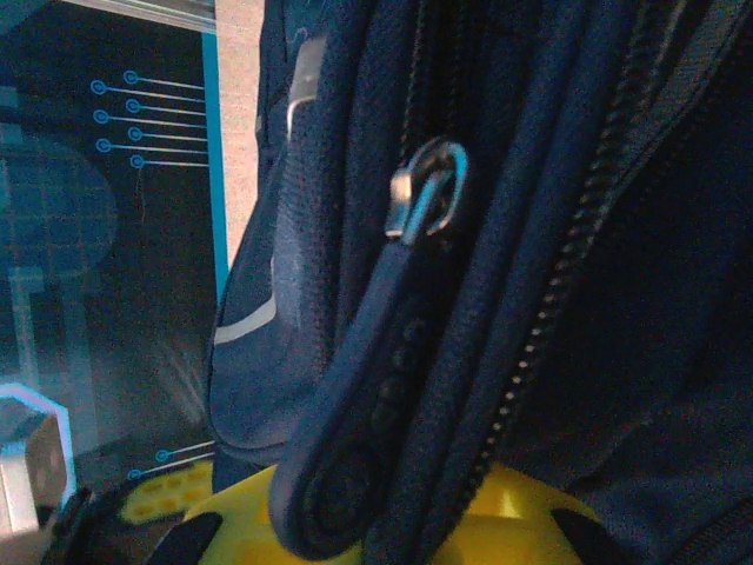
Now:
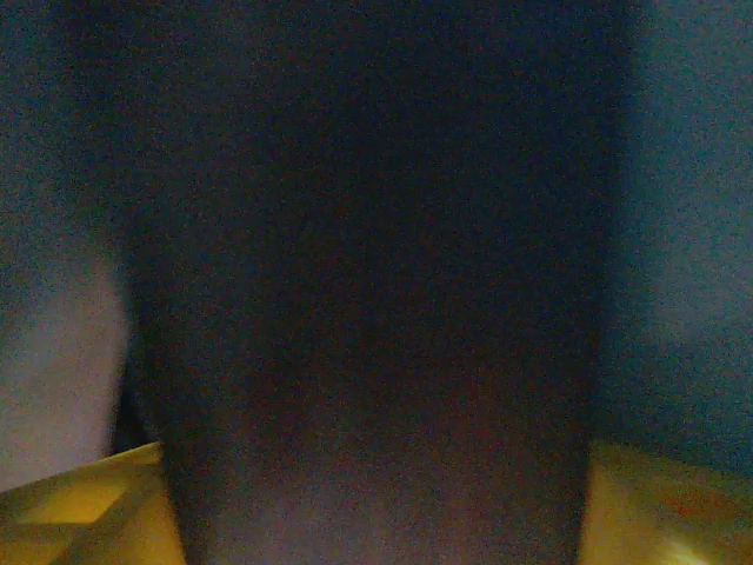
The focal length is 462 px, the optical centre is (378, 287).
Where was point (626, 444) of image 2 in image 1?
on the gripper
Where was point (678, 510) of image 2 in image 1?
on the gripper
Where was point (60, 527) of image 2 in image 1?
on the gripper
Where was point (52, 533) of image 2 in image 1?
on the gripper
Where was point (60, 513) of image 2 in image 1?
on the gripper
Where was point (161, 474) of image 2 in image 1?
on the gripper
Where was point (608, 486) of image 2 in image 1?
on the gripper
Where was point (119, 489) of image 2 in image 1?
on the gripper
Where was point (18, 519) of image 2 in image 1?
on the gripper
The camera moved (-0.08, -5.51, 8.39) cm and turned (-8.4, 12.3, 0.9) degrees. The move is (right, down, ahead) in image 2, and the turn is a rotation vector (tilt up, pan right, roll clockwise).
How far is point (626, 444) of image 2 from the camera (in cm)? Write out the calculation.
Same point in image 1: it moves with the camera, so can't triangulate
Depth by eye: about 8.4 cm
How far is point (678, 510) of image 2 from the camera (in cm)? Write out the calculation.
Same point in image 1: it moves with the camera, so can't triangulate
Depth by eye: about 6.2 cm
